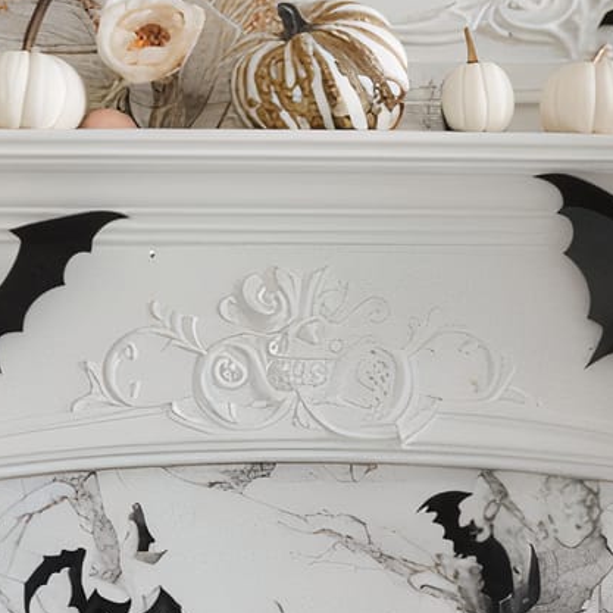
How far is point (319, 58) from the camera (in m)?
2.549
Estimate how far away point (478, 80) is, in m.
2.594
